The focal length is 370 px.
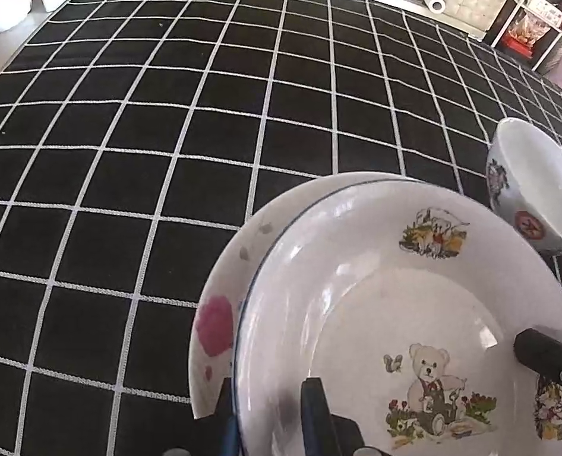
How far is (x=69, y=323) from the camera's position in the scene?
15.3cm

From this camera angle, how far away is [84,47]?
267mm

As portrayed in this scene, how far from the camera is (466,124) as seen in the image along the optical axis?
298mm

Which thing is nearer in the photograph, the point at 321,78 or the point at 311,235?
the point at 311,235

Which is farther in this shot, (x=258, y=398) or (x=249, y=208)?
(x=249, y=208)

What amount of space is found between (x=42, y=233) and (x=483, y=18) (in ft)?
6.22

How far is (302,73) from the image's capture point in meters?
0.28

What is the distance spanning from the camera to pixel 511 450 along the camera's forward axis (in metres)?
0.12

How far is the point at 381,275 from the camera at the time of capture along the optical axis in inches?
6.07

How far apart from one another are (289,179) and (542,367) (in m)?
0.17

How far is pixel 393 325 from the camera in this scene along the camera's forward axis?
0.14 metres

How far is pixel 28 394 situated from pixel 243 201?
0.15m

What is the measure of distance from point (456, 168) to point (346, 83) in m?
0.11

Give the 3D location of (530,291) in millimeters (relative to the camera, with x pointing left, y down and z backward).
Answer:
(-126, 26, -151)

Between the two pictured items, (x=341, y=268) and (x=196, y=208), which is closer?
(x=341, y=268)

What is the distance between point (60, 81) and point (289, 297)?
259mm

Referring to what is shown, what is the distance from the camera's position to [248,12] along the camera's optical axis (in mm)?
328

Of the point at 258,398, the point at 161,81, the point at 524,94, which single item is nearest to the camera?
the point at 258,398

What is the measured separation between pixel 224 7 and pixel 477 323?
36.0 cm

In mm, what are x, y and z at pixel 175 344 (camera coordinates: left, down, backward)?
(49, 53, -158)

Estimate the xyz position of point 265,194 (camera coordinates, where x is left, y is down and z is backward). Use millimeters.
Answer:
(9, -20, -211)

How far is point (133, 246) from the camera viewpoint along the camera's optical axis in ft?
0.59

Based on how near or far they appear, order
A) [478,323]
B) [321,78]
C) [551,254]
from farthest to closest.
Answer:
[321,78] > [551,254] > [478,323]
